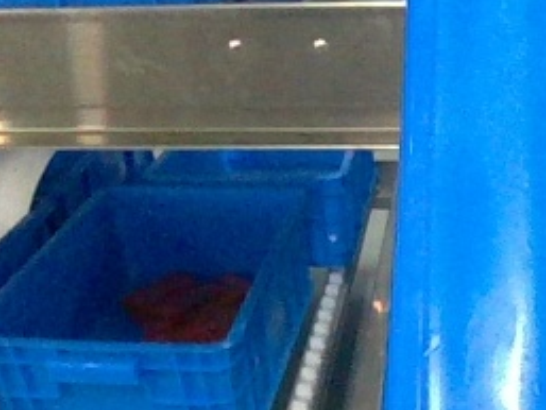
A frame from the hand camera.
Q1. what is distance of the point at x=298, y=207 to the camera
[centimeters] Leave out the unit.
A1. 107.5

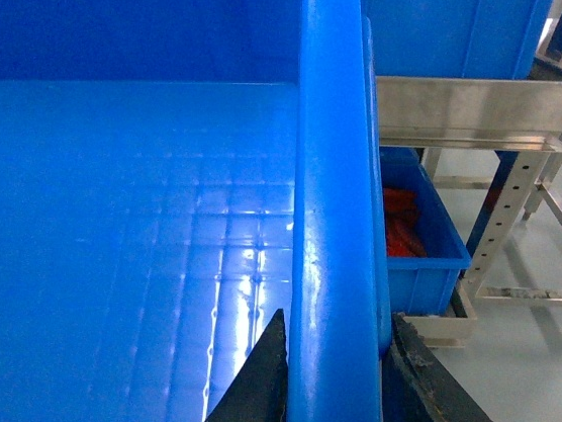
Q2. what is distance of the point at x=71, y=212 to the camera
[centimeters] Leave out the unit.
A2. 26.3

